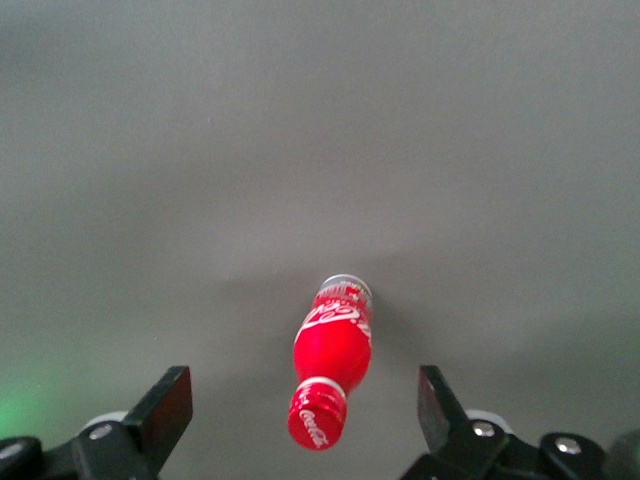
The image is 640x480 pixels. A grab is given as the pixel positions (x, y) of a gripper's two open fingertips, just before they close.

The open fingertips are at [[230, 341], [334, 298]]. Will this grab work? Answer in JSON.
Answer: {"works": false, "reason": "misses"}

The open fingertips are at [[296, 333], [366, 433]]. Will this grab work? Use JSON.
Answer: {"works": true}

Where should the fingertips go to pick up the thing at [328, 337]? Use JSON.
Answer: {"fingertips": [[278, 370], [370, 386]]}

